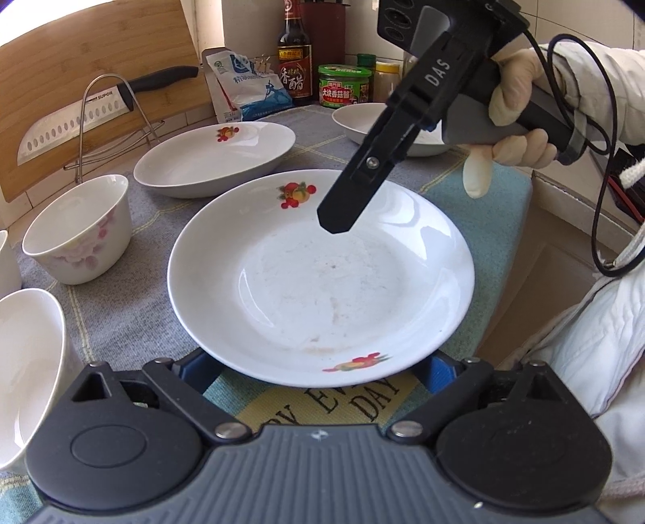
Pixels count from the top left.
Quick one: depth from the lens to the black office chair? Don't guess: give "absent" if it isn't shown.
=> absent
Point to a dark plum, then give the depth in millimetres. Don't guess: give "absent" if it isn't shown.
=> absent
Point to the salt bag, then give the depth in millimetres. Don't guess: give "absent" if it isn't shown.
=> x=250, y=85, 456 mm
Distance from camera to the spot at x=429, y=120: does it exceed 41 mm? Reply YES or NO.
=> YES
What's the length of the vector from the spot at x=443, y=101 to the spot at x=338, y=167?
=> 230 mm
